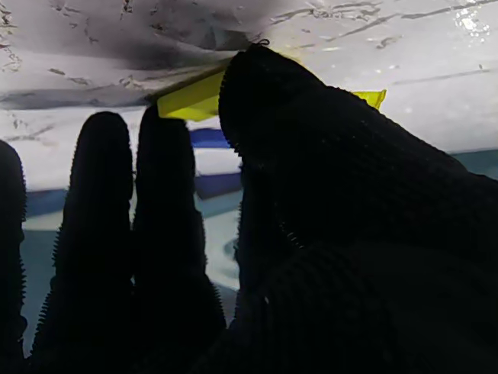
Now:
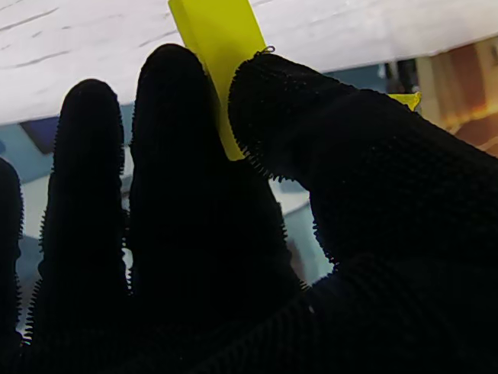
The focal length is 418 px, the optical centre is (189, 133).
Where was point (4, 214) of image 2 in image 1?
on the gripper
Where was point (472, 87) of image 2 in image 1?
out of view
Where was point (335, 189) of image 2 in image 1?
on the gripper
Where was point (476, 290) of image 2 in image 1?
on the gripper
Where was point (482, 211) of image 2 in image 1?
on the gripper
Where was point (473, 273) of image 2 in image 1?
on the gripper
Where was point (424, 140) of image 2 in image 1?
on the gripper
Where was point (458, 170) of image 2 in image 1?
on the gripper
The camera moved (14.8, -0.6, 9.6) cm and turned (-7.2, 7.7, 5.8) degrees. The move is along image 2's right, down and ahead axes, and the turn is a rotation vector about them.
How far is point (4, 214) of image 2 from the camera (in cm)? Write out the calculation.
Match in image 1: it moves with the camera, so can't triangulate
Depth ~ 12.1 cm
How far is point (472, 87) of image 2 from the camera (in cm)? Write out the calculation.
Match in image 1: out of view, so can't triangulate
Depth ~ 119.9 cm
